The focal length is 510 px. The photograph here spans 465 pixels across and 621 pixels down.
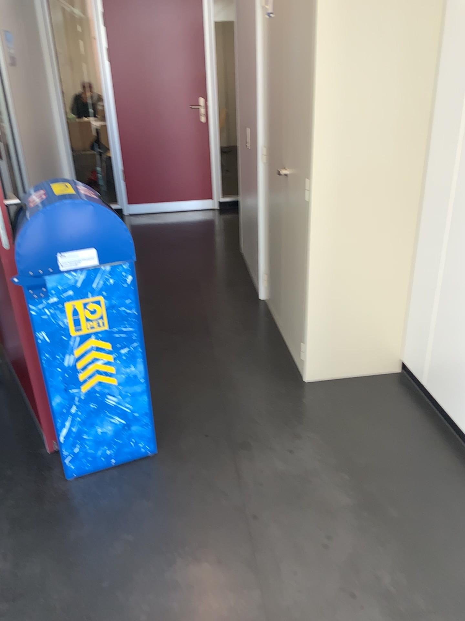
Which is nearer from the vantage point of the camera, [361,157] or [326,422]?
[361,157]

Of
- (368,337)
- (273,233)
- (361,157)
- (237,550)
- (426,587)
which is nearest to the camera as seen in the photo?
(426,587)

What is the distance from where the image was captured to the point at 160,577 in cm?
163

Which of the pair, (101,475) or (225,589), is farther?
(101,475)

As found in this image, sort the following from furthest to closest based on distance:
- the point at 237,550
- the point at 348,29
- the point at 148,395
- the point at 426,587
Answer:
the point at 148,395
the point at 348,29
the point at 237,550
the point at 426,587

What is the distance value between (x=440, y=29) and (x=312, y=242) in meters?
0.94

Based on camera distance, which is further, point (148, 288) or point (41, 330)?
point (148, 288)

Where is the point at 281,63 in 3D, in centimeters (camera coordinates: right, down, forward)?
(23, -117, 245)

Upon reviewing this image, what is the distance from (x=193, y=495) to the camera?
6.36ft

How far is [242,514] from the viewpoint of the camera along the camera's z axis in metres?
1.85

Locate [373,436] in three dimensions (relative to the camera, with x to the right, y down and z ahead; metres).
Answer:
(0.60, 0.55, 2.20)

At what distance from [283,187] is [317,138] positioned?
569mm

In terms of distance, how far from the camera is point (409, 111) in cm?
209

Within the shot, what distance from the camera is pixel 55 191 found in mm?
1733

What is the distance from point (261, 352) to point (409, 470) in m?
1.08

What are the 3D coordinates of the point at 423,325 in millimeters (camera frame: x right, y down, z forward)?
(858, 74, 2320)

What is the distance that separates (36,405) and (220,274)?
6.60 feet

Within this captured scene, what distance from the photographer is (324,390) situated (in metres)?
2.53

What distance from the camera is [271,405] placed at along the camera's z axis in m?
2.44

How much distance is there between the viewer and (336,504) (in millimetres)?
1873

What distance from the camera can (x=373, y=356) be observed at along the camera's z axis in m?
2.58

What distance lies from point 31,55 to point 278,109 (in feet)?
7.80

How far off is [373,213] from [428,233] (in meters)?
0.25
